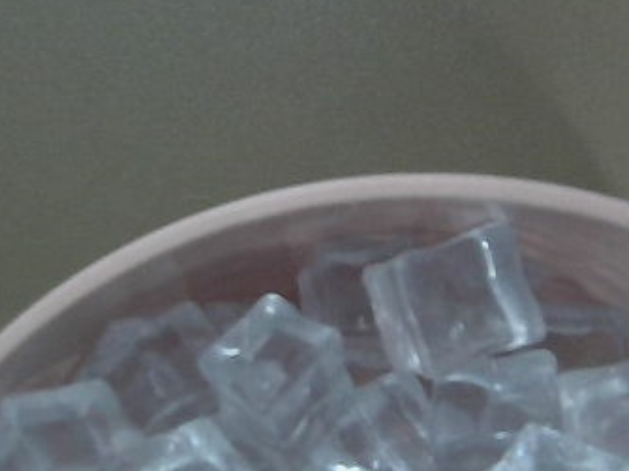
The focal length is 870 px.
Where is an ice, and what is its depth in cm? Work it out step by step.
Location: (453, 303)
Endpoints: (380, 328), (524, 281)
Size in pixels = sqrt((524 - 380)^2 + (328 - 281)^2) = 151 px
Actual size ≈ 2.9 cm
Depth = focal length * actual size / size in pixels = 870 * 2.9 / 151 = 16.7 cm
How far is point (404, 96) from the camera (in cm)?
22.4
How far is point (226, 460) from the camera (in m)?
0.162
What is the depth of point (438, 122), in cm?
22.4
